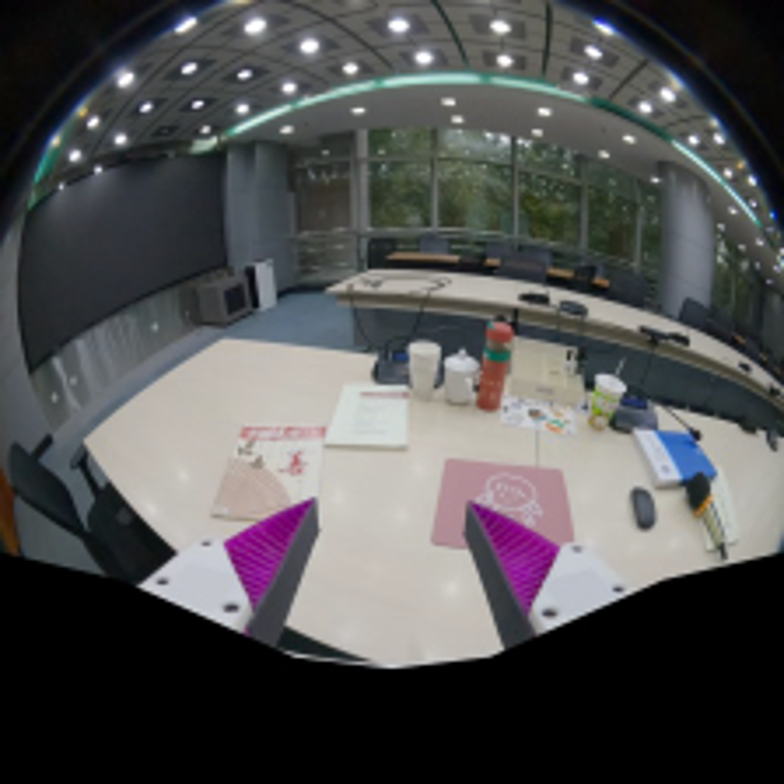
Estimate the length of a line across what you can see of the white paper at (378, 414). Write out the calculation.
Real size: about 18.0 cm
Endpoints: (334, 414), (407, 414)
Size in the image = 407 - 334 = 73 px
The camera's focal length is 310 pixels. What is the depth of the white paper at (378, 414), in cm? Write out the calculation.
Depth = focal length * real size / size in the image = 310 * 18.0 / 73 = 76.4 cm
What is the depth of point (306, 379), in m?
0.924
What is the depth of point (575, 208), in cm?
375.7
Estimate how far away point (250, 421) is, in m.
0.740
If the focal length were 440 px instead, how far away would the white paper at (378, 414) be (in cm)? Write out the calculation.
Depth = focal length * real size / size in the image = 440 * 18.0 / 73 = 108.5 cm
